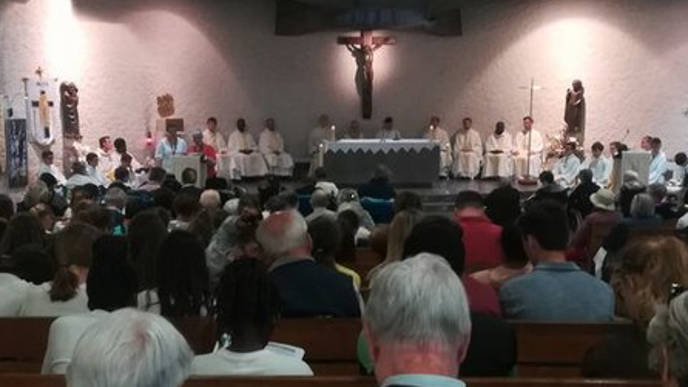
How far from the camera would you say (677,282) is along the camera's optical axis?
9.80 ft

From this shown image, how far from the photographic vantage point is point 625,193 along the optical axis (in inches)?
423

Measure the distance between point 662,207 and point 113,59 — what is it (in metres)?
9.10

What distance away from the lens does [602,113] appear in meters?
17.4

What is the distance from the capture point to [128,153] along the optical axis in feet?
50.9

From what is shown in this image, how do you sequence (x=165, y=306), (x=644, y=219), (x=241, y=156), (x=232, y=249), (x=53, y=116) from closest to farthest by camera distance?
1. (x=165, y=306)
2. (x=232, y=249)
3. (x=644, y=219)
4. (x=53, y=116)
5. (x=241, y=156)

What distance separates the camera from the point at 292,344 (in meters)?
3.73

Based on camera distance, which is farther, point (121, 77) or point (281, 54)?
point (281, 54)

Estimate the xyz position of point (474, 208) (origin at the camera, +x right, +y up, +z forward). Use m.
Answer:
(0.81, -0.10, 5.85)

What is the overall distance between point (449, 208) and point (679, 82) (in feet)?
17.0

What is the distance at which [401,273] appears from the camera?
6.71ft

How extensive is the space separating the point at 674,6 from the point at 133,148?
376 inches

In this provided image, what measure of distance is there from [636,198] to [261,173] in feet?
33.0

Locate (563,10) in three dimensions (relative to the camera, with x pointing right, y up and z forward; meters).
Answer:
(4.07, 3.39, 17.64)

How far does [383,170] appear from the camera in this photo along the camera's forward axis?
10.3 meters

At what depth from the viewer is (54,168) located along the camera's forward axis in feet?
45.0

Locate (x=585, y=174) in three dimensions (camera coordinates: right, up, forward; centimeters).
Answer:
(266, 20, 1042)

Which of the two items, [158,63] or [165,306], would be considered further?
[158,63]

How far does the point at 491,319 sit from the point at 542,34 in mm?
15446

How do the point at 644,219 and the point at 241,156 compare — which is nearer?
the point at 644,219

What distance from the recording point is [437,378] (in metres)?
1.87

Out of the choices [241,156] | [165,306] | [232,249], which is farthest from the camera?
[241,156]

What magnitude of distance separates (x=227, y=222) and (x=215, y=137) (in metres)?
11.0
